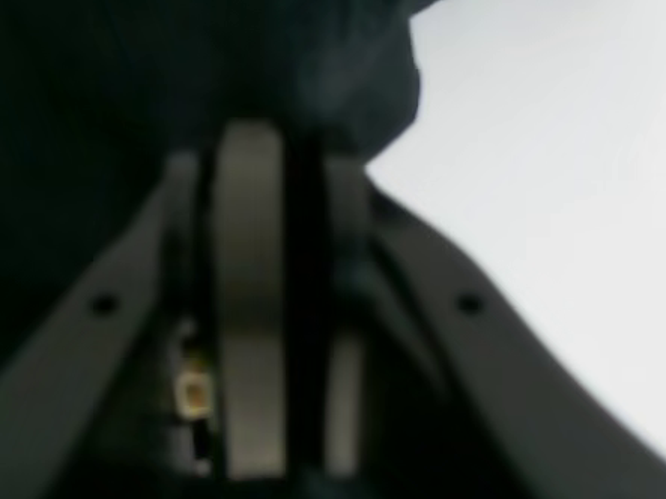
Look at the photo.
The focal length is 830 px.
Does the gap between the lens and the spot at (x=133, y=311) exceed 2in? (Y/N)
Y
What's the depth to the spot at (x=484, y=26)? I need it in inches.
9.5in
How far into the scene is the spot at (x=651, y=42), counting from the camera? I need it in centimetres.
24.8cm
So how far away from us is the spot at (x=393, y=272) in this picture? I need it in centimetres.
8.9cm
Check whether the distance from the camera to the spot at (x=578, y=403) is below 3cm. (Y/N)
N
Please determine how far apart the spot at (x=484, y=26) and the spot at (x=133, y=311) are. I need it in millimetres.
187mm
